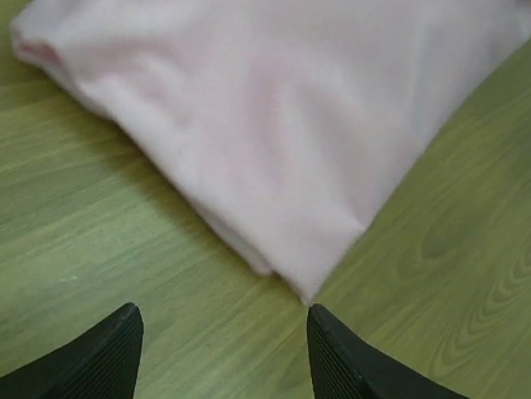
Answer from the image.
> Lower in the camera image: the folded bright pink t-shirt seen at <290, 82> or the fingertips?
the fingertips
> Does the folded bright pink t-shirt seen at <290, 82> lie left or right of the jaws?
right
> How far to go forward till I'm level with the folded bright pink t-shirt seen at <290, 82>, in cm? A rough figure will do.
15 centimeters
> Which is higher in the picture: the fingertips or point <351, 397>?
the fingertips
